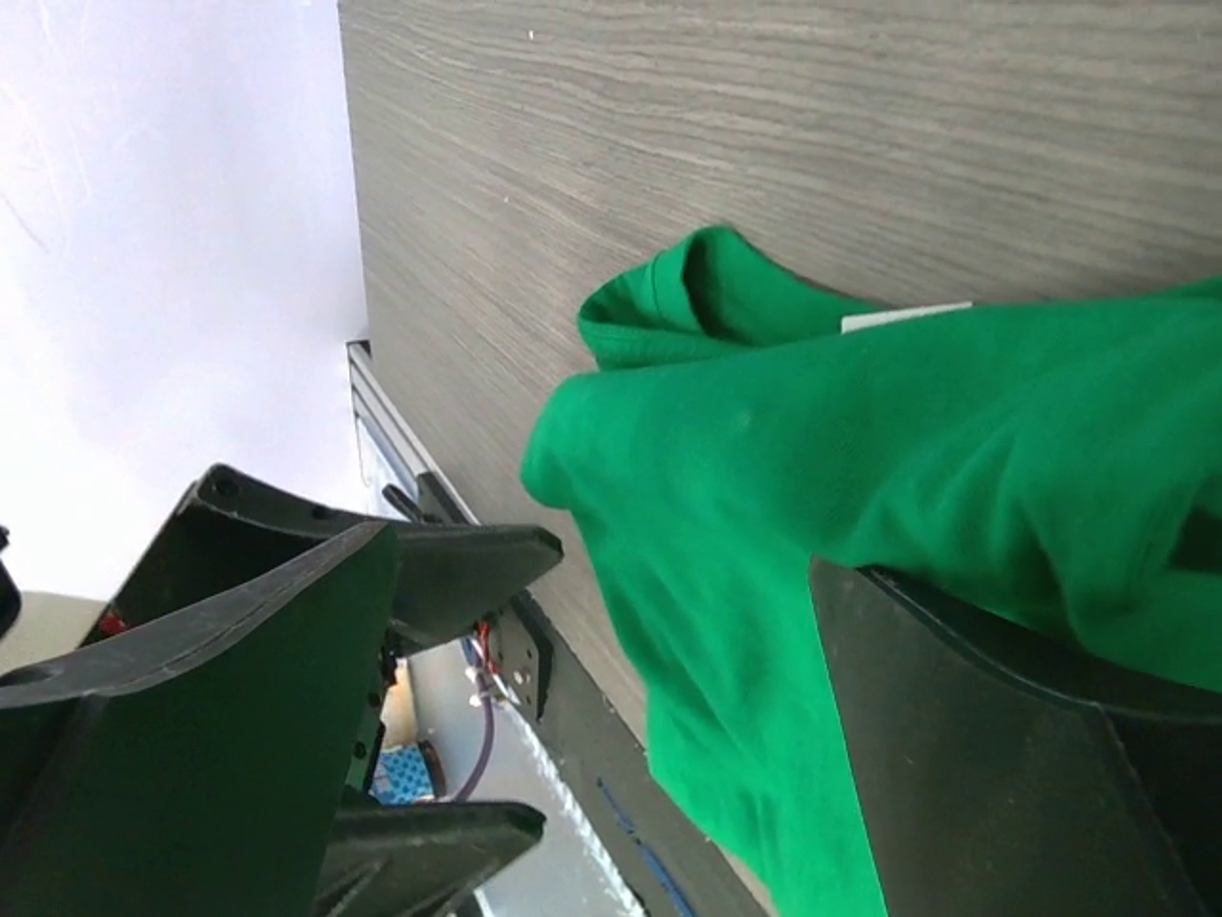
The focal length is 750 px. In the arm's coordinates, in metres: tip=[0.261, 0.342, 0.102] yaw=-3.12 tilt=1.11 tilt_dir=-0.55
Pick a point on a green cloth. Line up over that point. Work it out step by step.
Green cloth: pixel (1016, 457)
Going straight down, the gripper lands at: (725, 513)
Offset right in the image ≈ 0.061 m
Offset up in the image ≈ 0.033 m
Image right, in the arm's axes = (cos(yaw), sin(yaw)) = (cos(-3.12), sin(-3.12)) = (-1.000, -0.022)
Image up, in the arm's axes = (-sin(yaw), cos(yaw)) = (0.022, -1.000)
Move = offset right × image right + offset up × image up = 0.061 × (-1.000, -0.022) + 0.033 × (0.022, -1.000) = (-0.060, -0.034) m
Goal = tip + move = (0.261, 0.342) + (-0.060, -0.034) = (0.201, 0.308) m
Length of the move = √((-0.060)² + (-0.034)²) = 0.069 m
Already lined up (within 0.02 m)? 0.069 ≥ 0.02, so no
